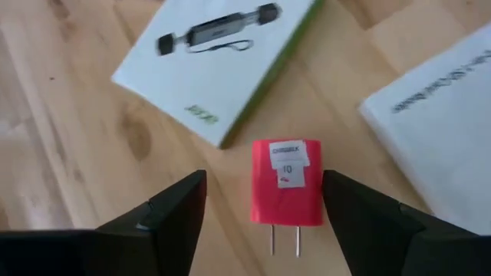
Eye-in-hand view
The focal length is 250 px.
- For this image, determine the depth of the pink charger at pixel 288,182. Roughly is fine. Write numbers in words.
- Four inches
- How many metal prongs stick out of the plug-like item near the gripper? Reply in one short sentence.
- It has two metal prongs.
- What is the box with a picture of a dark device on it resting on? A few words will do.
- On a wooden surface
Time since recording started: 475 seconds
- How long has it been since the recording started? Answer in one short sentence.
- It has been 475 seconds since the recording started.
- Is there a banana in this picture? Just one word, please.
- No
